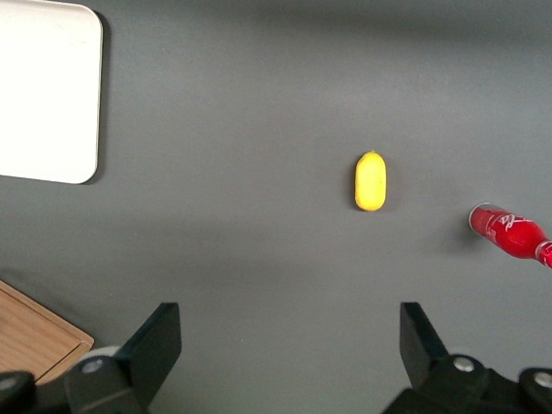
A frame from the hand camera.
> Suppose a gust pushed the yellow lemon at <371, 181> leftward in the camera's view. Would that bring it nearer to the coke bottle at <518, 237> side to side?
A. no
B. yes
A. no
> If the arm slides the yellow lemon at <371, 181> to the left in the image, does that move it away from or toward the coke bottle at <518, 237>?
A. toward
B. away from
B. away from
